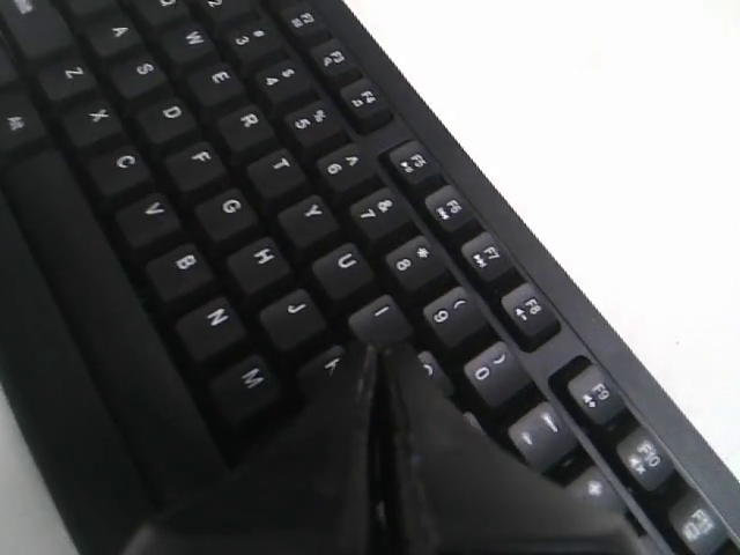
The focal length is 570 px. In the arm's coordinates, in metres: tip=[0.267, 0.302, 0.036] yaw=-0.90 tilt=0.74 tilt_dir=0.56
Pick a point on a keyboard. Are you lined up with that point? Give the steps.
Keyboard: at (237, 199)
Where the gripper would land if it went straight down: (360, 425)
Offset right in the image ≈ -0.037 m
Offset up in the image ≈ 0.063 m
Image right, in the arm's axes = (cos(yaw), sin(yaw)) = (cos(-0.90), sin(-0.90)) = (0.622, -0.783)
Image up, in the arm's axes = (-sin(yaw), cos(yaw)) = (0.783, 0.622)
Move = offset right · image right + offset up · image up = -0.037 · (0.622, -0.783) + 0.063 · (0.783, 0.622) = (0.026, 0.068) m
Goal = tip + move = (0.267, 0.302) + (0.026, 0.068) = (0.293, 0.370) m
Length of the move = √(0.026² + 0.068²) = 0.073 m
Lined up (within 0.02 m)? 0.073 ≥ 0.02, so no
